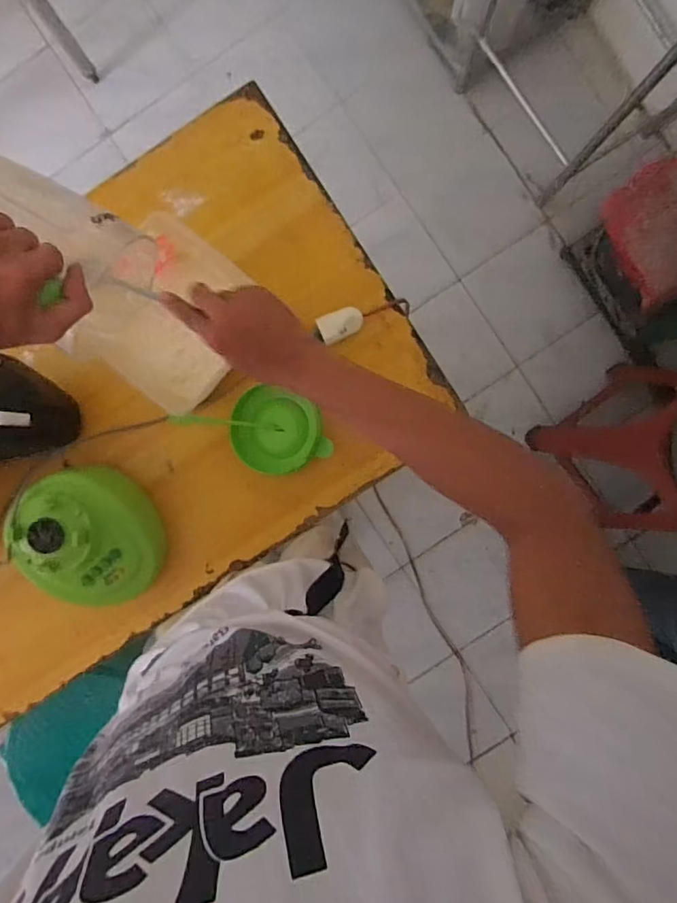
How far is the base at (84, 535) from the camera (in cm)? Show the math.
Opposite edges: (2, 535), (167, 535)
Real span ≈ 22.5 cm
Apparent span = 167 - 2 = 165 px
Focal length ≈ 520 px
Depth = focal length · real span / apparent span = 520 · 22.5 / 165 = 70.9 cm
